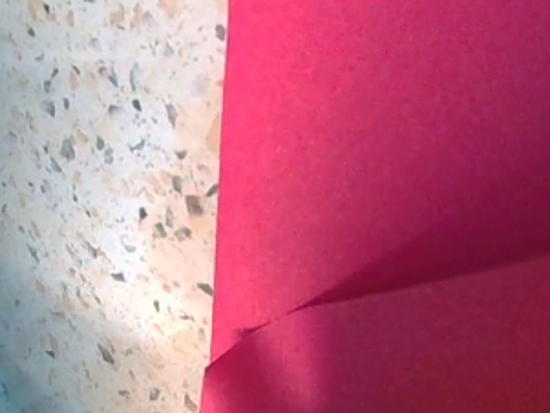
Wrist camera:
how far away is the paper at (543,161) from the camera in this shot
I'd estimate 0.059 metres.
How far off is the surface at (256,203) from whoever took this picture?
Somewhere near 0.083 metres.
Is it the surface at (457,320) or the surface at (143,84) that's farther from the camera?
I think the surface at (143,84).
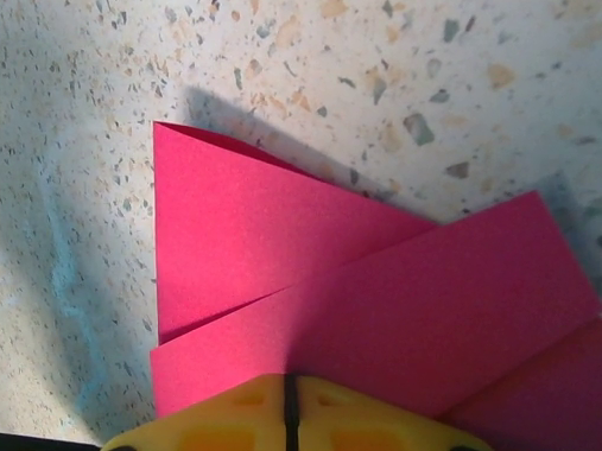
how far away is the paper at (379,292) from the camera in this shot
I'd estimate 0.070 metres.
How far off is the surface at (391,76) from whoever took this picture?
Somewhere near 0.064 metres.
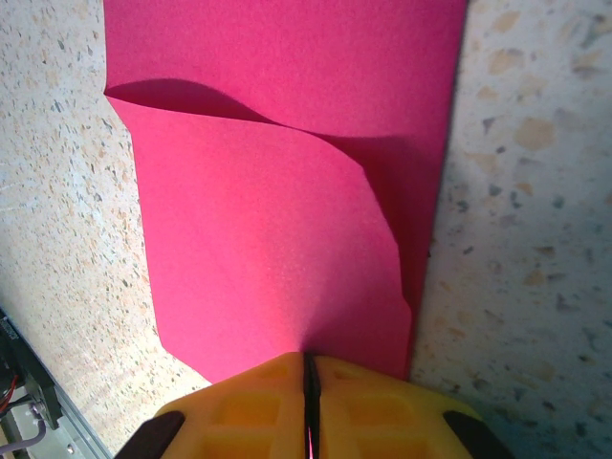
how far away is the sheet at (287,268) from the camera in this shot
I'd estimate 0.088 metres.
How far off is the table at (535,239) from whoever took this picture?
Somewhere near 0.053 metres.
